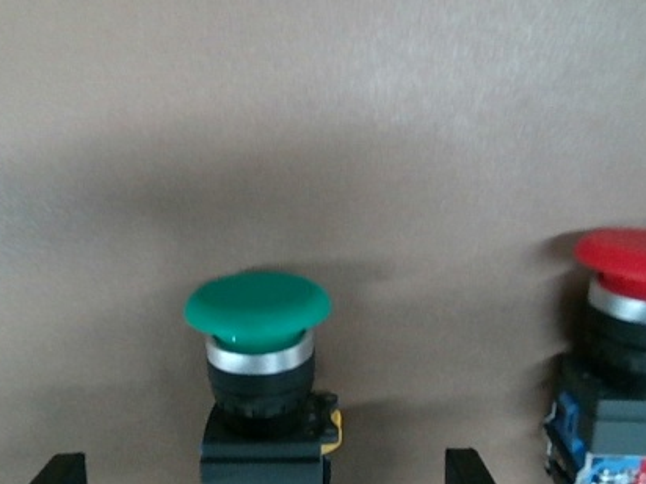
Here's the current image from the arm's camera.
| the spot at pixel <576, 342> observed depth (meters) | 0.176 |
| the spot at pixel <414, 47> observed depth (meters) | 0.160 |
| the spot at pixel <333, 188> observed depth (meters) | 0.168 |
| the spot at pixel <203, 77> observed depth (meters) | 0.163 |
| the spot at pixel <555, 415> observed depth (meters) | 0.176 |
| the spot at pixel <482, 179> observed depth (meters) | 0.167 |
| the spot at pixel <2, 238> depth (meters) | 0.173 |
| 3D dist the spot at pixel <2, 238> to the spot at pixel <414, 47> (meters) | 0.128 |
